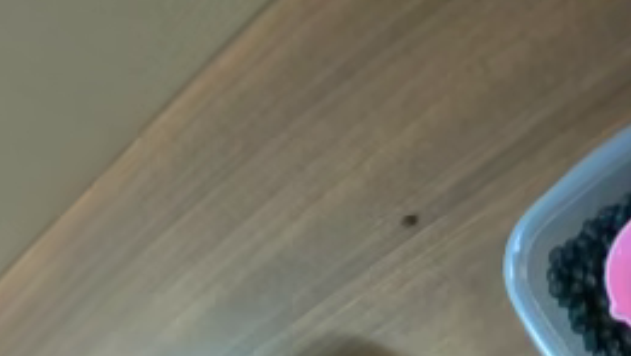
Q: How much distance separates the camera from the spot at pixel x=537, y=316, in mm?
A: approximately 398 millimeters
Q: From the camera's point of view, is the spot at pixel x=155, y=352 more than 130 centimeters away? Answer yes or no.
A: no
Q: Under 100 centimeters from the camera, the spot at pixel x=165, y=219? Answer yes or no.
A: yes
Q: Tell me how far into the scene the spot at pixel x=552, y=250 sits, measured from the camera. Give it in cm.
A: approximately 42.9 centimeters
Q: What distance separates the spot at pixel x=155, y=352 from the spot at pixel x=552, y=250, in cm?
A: approximately 33.8 centimeters
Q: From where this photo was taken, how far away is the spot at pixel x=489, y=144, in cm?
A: approximately 50.8 centimeters
